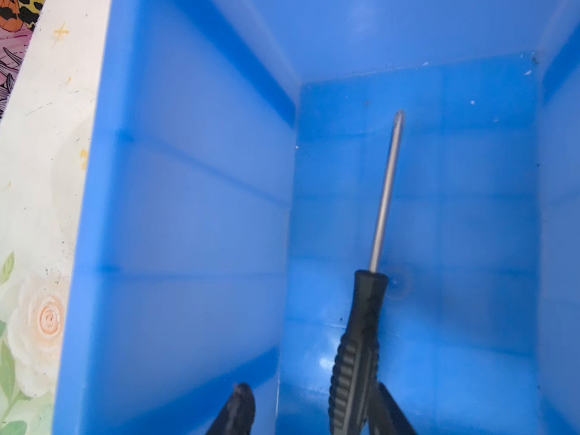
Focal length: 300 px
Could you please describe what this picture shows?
A screwdriver with a black handle and a metal shaft lies in a blue plastic bin on a floral-patterned surface, with dark gripper fingertips visible at the bottom edge.

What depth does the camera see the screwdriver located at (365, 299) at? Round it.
Roughly 14 centimetres.

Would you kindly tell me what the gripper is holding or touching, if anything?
The gripper's fingertips are on either side of the screwdriver's black handle, but they don't appear to be gripping it.

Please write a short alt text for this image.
A black-handled screwdriver lying inside a blue plastic container.

